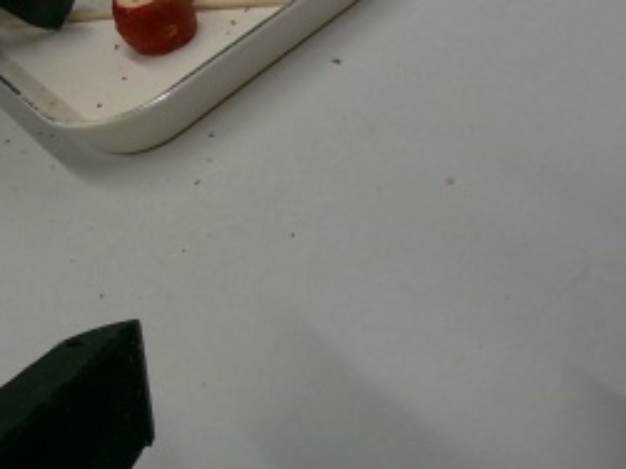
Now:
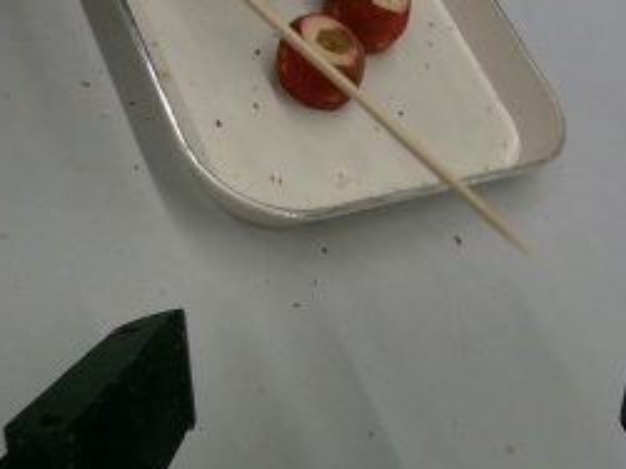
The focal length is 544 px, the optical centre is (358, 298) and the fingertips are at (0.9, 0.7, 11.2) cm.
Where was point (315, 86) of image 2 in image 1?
[150, 27]
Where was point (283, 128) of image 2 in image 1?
[150, 79]
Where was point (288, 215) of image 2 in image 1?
[152, 104]
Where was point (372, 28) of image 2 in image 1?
out of view
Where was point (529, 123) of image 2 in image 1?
out of view
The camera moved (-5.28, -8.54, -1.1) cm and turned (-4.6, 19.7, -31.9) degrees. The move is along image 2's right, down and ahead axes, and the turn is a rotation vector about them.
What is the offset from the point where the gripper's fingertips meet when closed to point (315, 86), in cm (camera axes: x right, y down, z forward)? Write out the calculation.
Match in image 1: (150, 27)
Lens distortion: small
Corrected for the turn = (150, 27) rotated by (4.6, -19.7, 31.9) degrees = (134, -222)
Shift in y = -222 - 86 = -308 px
Pixels from centre = -222 - 298 = -520 px
Depth = (focal length * move down - pixels from centre * move ahead) / shift = (544 * (-8.54) - (-520) * (-1.1)) / (-308) = (-4645.76 - 572) / (-308) = -5217.76 / (-308) = 16.9 cm
Right of the camera = (x - centre x) * depth / focal length = (315 - 358) * 16.9 / 544 = -1.3 cm
Down from the camera = (y - centre y) * depth / focal length = (86 - 298) * 16.9 / 544 = -6.6 cm
From the fingertips = (right, down, depth) - fingertips = (-1.3, -6.6, 16.9) - (0.9, 0.7, 11.2) = (-2.2, -7.3, 5.7) cm
Would closing now pinch that exact spot? no
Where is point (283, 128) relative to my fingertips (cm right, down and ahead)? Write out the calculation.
Match in image 1: (150, 79)
Lens distortion: small
Corrected for the turn = (150, 79) rotated by (4.6, -19.7, 31.9) degrees = (100, -169)
Shift in y = -169 - 128 = -297 px
Pixels from centre = -169 - 298 = -467 px
Depth = (focal length * move down - pixels from centre * move ahead) / shift = (544 * (-8.54) - (-467) * (-1.1)) / (-297) = (-4645.76 - 513.7) / (-297) = -5159.46 / (-297) = 17.4 cm
Right of the camera = (x - centre x) * depth / focal length = (283 - 358) * 17.4 / 544 = -2.4 cm
Down from the camera = (y - centre y) * depth / focal length = (128 - 298) * 17.4 / 544 = -5.4 cm
From the fingertips = (right, down, depth) - fingertips = (-2.4, -5.4, 17.4) - (0.9, 0.7, 11.2) = (-3.3, -6.1, 6.2) cm
Would closing now pinch that exact spot? no
